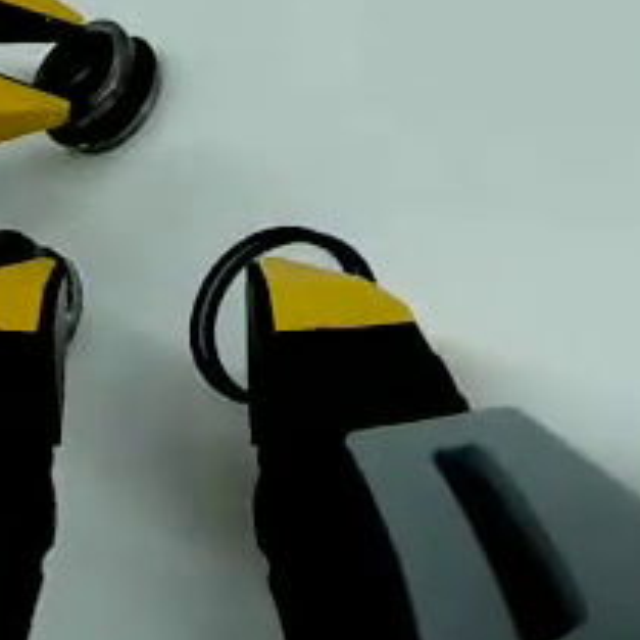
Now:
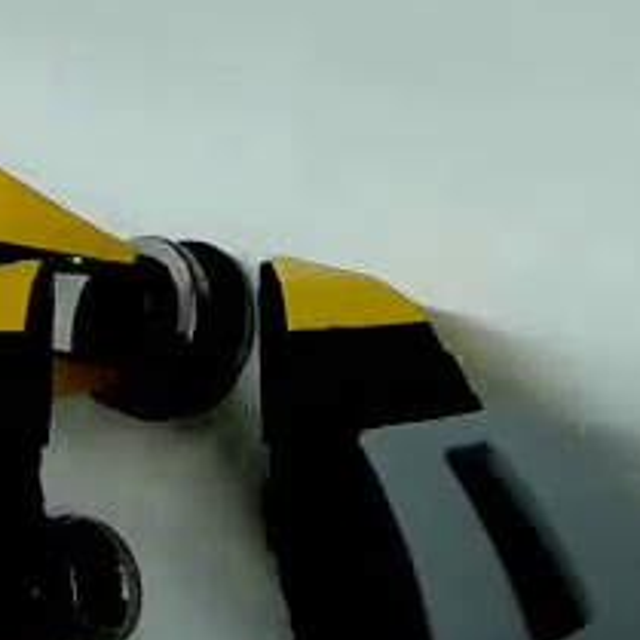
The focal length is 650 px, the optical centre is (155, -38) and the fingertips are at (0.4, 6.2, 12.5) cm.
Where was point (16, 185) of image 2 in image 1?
out of view
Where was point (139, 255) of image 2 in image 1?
[92, 28]
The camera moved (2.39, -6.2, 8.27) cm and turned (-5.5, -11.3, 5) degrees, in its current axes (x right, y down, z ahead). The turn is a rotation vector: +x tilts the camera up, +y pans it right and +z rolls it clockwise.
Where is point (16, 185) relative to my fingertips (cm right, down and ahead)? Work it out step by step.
Same point in image 1: out of view, so can't triangulate
Depth ~ 13.3 cm
Right of the camera ~ -3.0 cm
Down from the camera ~ 4.8 cm
Offset = (right, down, depth) - fingertips = (-3.0, 4.8, 13.3) - (0.4, 6.2, 12.5) = (-3.4, -1.4, 0.8) cm
Would the fingertips close on that exact spot? maybe
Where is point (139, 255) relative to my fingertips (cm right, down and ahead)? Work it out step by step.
Same point in image 1: (92, 28)
Lens distortion: large, but it mostly cancels out here
With the camera's turn undone = (92, 28) rotated by (5.5, 11.3, -5) degrees = (224, -35)
Parallax in y = -35 - 255 = -290 px
Pixels from centre = -35 - (-38) = 3 px
Depth = (focal length * move down - pixels from centre * move ahead) / parallax = (650 * (-6.2) - 3 * 8.27) / (-290) = (-4030 - 24.81) / (-290) = -4054.81 / (-290) = 14.0 cm
Right of the camera ~ -0.4 cm
Down from the camera ~ 6.8 cm
Offset = (right, down, depth) - fingertips = (-0.4, 6.8, 14.0) - (0.4, 6.2, 12.5) = (-0.8, 0.6, 1.5) cm
Would the fingertips close on that exact spot? maybe
